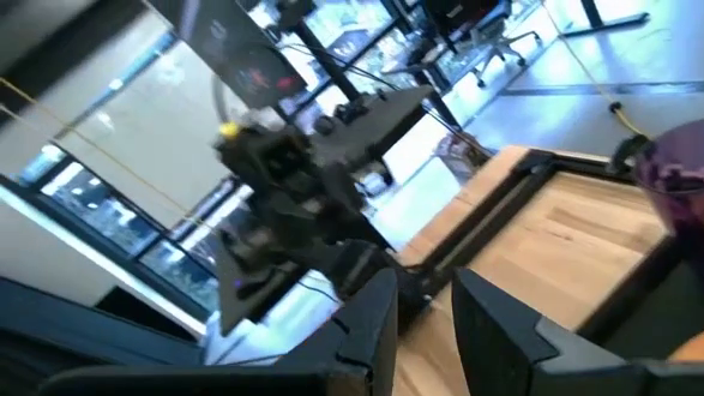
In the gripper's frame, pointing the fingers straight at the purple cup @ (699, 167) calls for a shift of 255 mm right and 21 mm down.
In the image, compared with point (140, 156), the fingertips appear lower.
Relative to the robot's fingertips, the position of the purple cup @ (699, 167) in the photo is higher.
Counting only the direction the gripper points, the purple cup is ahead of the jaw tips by 231 mm.
